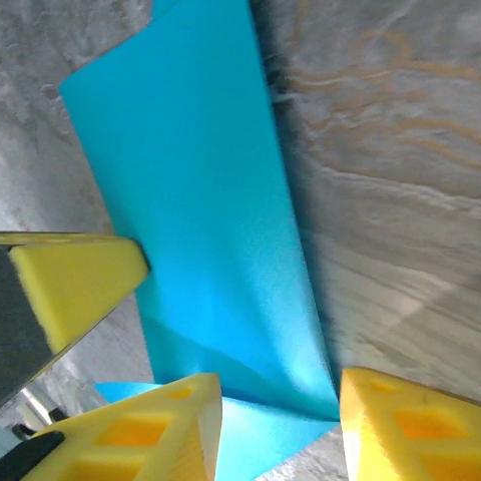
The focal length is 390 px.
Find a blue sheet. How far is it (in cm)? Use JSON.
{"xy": [169, 110], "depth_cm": 10.0}
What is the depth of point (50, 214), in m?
0.20
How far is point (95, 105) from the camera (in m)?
0.12
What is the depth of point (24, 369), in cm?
11.8
